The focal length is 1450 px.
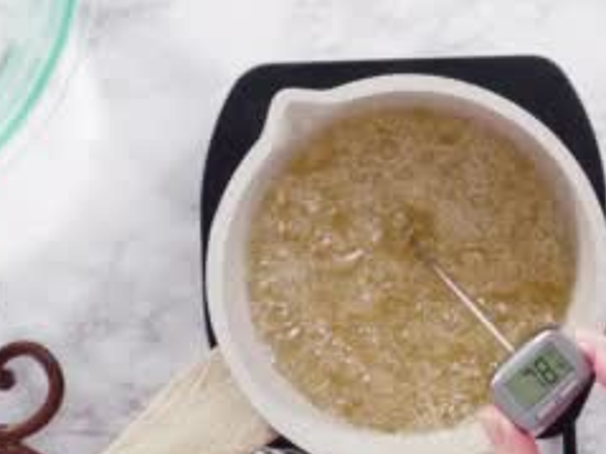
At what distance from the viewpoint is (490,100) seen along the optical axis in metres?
0.78

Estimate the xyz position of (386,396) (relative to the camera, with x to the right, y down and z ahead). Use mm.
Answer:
(49, 98, 842)

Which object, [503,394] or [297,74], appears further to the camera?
[297,74]

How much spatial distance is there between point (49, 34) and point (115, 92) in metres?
0.07

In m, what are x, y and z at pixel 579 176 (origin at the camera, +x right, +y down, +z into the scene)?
(0.15, -0.03, 0.76)

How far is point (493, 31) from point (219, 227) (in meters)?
0.24

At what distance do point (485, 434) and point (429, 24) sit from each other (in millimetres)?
281

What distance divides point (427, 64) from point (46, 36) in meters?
0.23

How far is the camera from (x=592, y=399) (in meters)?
0.91

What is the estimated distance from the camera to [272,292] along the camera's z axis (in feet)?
2.78

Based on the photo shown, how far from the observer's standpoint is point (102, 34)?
0.94m

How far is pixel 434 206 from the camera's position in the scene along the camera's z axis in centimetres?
84

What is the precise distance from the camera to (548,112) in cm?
84

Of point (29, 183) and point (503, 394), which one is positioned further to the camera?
point (29, 183)

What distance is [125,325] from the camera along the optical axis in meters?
0.95

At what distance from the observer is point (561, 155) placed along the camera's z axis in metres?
0.77

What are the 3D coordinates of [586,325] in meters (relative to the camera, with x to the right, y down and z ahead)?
(0.16, 0.05, 0.79)

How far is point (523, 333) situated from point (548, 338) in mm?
112

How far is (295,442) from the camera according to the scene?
31.7 inches
